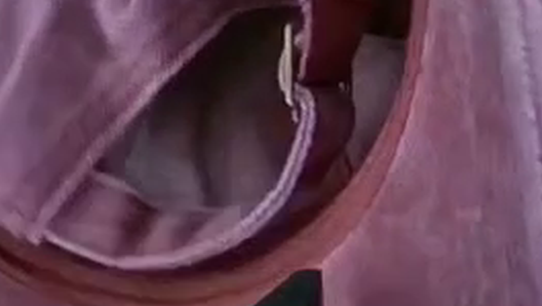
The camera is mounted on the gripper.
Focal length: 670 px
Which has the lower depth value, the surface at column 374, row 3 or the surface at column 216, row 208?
the surface at column 374, row 3
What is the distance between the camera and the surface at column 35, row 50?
roughly 14.8 cm
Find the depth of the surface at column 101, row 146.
roughly 14.5 cm
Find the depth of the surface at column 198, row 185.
roughly 15.6 cm
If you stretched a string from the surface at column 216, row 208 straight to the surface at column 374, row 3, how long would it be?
roughly 5.7 cm
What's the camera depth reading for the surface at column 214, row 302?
roughly 13.8 cm
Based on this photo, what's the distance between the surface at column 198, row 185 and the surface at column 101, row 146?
roughly 2.3 cm
